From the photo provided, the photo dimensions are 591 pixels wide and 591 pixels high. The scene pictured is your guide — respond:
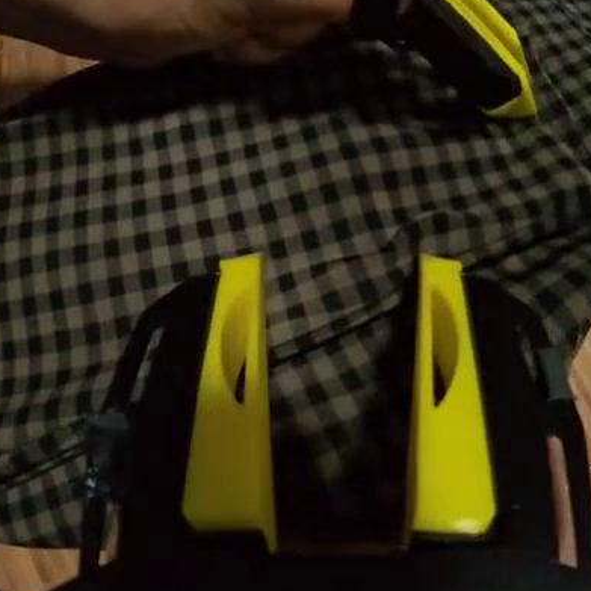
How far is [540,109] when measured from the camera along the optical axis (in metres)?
0.23

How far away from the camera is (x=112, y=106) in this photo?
0.804 ft

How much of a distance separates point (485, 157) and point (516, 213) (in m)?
0.04

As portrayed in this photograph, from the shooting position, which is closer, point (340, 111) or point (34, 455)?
point (34, 455)

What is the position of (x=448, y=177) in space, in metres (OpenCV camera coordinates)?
(0.084, -0.066, 0.219)

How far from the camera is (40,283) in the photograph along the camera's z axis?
8.54 inches

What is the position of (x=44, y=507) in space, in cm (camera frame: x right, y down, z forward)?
(-13.1, 10.8, 18.3)

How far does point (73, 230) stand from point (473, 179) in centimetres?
23.0

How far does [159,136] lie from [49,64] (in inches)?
6.55

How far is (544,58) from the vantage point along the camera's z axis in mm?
234

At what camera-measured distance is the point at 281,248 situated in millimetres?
214

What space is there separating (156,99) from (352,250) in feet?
0.52

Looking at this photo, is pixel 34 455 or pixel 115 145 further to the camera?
pixel 115 145

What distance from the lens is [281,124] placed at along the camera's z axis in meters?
0.24

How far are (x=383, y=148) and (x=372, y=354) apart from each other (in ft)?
0.38

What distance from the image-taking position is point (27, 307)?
0.21 m

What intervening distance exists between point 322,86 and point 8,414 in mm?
255

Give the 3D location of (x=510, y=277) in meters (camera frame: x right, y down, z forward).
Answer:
(0.110, -0.009, 0.199)

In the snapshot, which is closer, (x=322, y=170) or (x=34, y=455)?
(x=34, y=455)

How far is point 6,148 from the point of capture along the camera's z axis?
0.23m

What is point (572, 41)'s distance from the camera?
238mm
